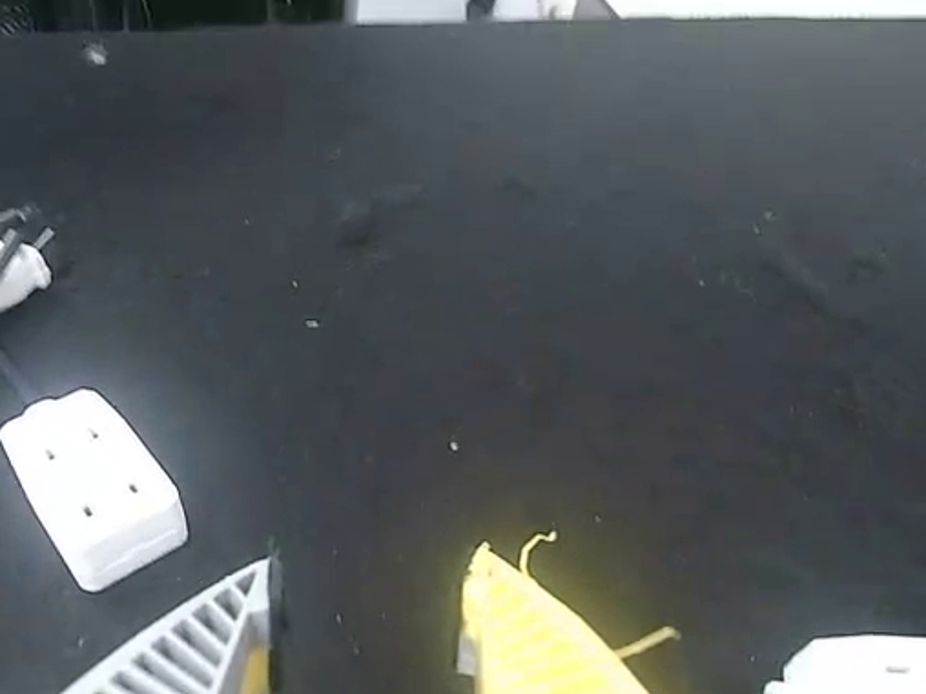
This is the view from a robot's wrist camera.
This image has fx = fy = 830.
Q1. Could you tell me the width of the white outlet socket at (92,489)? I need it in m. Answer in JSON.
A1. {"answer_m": 0.03}

